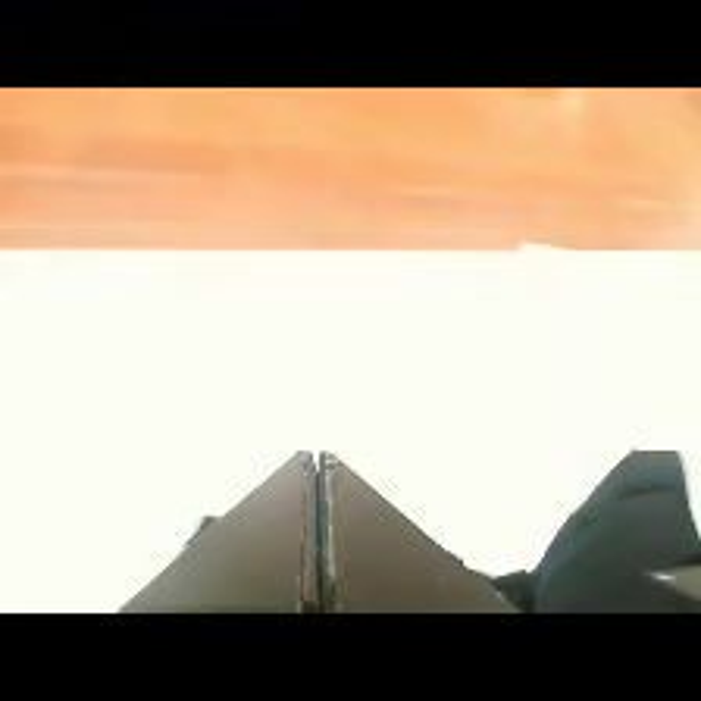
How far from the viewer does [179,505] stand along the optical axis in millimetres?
562

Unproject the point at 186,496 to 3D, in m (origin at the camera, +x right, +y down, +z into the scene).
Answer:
(-0.106, 0.101, 0.567)

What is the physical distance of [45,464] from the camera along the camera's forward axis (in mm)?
524

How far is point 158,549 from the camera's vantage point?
21.32 inches

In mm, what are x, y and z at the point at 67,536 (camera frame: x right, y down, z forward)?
(-177, 119, 514)

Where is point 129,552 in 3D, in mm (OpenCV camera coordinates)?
(-139, 134, 531)

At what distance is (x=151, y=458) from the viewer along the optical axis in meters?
0.564

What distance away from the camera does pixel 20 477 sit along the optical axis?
51.2 cm

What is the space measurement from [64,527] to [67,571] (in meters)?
0.029

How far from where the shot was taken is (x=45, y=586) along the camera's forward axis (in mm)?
495

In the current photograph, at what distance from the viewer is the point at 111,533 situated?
0.529 m

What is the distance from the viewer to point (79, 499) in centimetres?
52.7

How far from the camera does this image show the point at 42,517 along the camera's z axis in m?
0.510
